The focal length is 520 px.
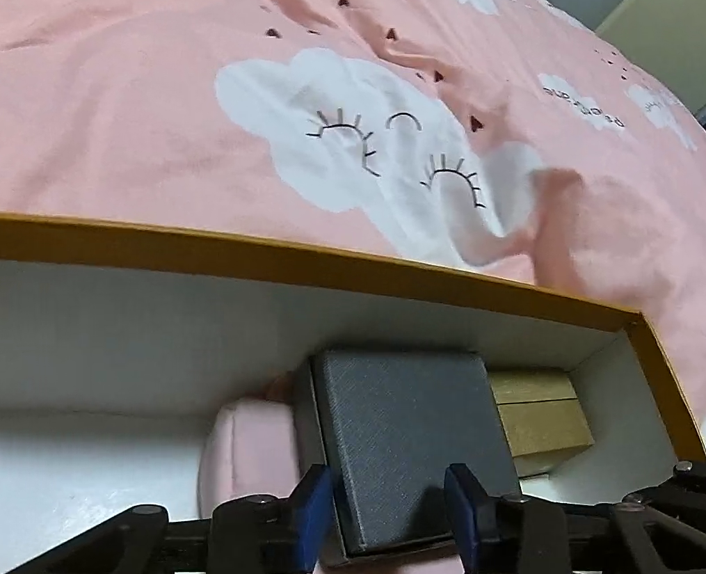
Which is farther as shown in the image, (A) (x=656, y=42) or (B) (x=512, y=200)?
(A) (x=656, y=42)

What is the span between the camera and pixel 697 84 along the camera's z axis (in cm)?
187.2

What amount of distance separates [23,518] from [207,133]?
0.661ft

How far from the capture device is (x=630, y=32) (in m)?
1.701

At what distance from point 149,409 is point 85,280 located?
83 mm

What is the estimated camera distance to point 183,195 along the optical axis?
0.242 m

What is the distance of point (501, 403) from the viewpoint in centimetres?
21.5

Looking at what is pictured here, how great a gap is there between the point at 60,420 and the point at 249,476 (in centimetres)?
8.3

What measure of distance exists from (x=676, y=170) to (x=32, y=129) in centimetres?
80.6

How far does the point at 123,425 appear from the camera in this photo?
190 mm

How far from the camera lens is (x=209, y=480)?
0.175 meters

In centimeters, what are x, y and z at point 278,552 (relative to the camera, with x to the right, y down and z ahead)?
(-1.5, 5.0, 8.9)

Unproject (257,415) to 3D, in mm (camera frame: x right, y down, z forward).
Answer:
(-35, 46, 184)

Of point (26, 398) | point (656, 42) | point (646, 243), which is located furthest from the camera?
point (656, 42)

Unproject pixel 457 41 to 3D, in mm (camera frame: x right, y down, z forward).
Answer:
(106, -267, 506)

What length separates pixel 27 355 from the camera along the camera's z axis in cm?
14.4

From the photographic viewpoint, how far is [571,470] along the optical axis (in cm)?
23.9

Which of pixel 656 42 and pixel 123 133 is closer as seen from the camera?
pixel 123 133

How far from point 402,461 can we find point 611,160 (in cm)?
28.3

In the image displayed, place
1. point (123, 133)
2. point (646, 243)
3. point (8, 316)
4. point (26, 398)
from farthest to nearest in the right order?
point (646, 243) > point (123, 133) > point (26, 398) > point (8, 316)

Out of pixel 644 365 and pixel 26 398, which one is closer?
pixel 26 398

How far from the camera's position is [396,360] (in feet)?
0.612

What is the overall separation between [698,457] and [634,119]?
732 mm
